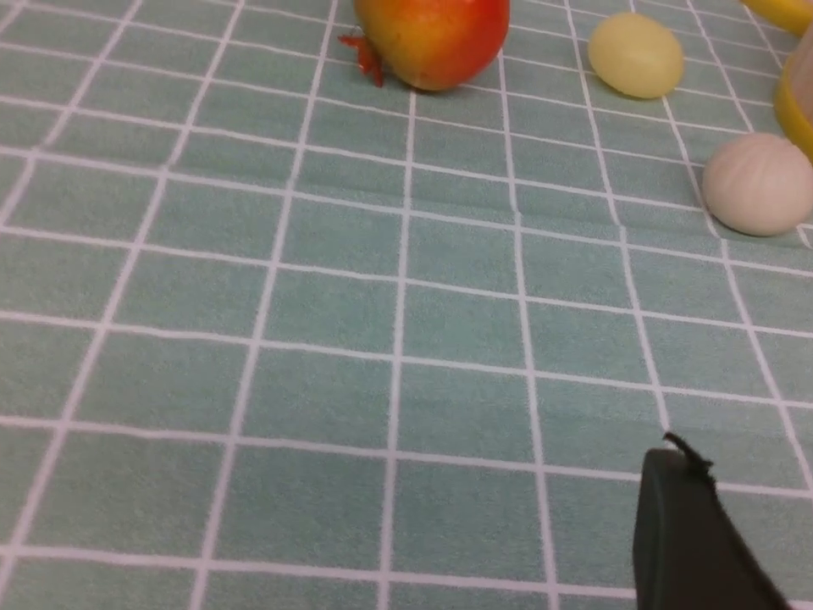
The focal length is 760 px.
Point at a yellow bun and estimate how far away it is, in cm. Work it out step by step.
Position in the image: (636, 53)
Edge pixels: (592, 34), (680, 77)
Span in the image = √((680 - 592)² + (77 - 34)²) = 98 px
True span ≈ 5.6 cm
Distance = focal length × true span / span in the image = 760 × 5.6 / 98 = 43.4 cm
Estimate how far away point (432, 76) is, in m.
0.377
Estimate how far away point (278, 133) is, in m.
0.351
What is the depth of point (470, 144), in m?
0.377
